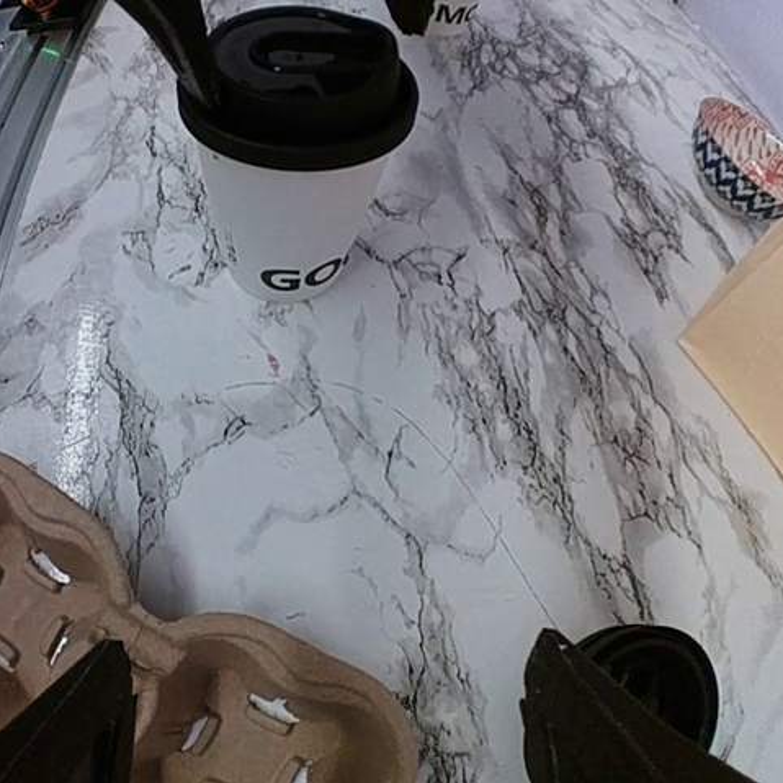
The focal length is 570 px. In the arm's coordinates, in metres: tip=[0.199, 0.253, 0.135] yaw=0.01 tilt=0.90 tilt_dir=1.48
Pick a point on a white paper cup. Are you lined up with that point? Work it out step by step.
White paper cup: pixel (285, 224)
Spot straight below the gripper: (297, 659)
Gap right in the picture ~ -0.007 m
Gap up in the picture ~ 0.151 m
Picture right, in the arm's axes = (cos(yaw), sin(yaw)) = (cos(0.01), sin(0.01)) = (1.000, 0.010)
Picture up, in the arm's axes = (-sin(yaw), cos(yaw)) = (-0.010, 1.000)
Move = gap right * picture right + gap up * picture up = -0.007 * (1.000, 0.010) + 0.151 * (-0.010, 1.000) = (-0.009, 0.151) m
Goal = tip + move = (0.199, 0.253) + (-0.009, 0.151) = (0.190, 0.404) m
Distance to move = sqrt((-0.009)**2 + 0.151**2) = 0.151 m
Lined up (within 0.02 m)? 0.151 >= 0.02, so no
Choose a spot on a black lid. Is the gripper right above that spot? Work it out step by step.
Black lid: pixel (317, 93)
Spot straight below the gripper: (297, 659)
Gap right in the picture ~ -0.001 m
Gap up in the picture ~ 0.161 m
Picture right, in the arm's axes = (cos(yaw), sin(yaw)) = (cos(0.01), sin(0.01)) = (1.000, 0.010)
Picture up, in the arm's axes = (-sin(yaw), cos(yaw)) = (-0.010, 1.000)
Move = gap right * picture right + gap up * picture up = -0.001 * (1.000, 0.010) + 0.161 * (-0.010, 1.000) = (-0.003, 0.161) m
Goal = tip + move = (0.199, 0.253) + (-0.003, 0.161) = (0.196, 0.414) m
Distance to move = sqrt((-0.003)**2 + 0.161**2) = 0.161 m
Lined up (within 0.02 m)? 0.161 >= 0.02, so no
